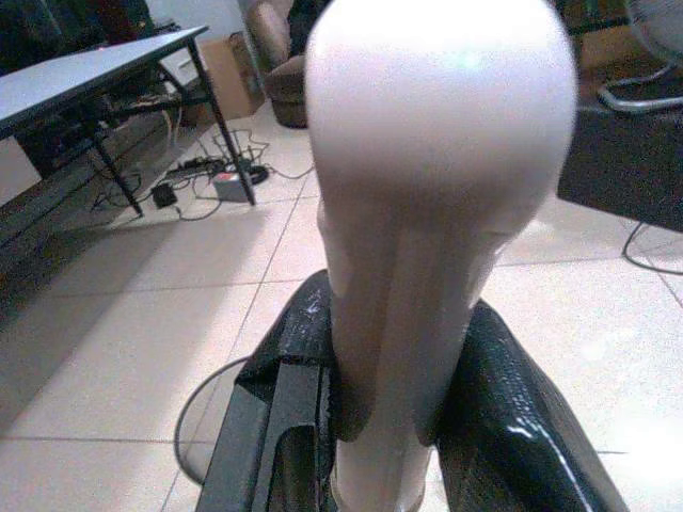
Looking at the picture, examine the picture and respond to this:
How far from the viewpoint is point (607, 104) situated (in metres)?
1.088

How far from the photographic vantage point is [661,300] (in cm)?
95.1

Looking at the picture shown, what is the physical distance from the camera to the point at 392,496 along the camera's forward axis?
0.291ft

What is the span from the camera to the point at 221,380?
2.337 ft

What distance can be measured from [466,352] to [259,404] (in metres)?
0.033

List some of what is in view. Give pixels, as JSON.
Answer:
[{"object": "broom handle", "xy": [427, 212]}]

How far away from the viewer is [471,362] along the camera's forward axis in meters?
0.068

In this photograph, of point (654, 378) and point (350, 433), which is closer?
point (350, 433)

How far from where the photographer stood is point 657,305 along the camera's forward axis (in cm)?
94.4

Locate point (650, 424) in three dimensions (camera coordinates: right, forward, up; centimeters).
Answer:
(54.6, 76.8, -29.6)

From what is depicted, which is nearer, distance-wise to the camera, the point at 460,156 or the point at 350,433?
the point at 460,156

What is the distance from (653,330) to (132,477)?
3.653 feet

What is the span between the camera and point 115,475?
884mm

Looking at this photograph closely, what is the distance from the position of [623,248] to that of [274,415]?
1265mm

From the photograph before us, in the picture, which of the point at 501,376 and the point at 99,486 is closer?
the point at 501,376

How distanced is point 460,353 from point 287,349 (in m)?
0.028

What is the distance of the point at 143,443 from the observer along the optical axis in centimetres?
92.9

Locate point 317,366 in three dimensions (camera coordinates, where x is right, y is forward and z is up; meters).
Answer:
(-0.004, 0.064, -0.016)
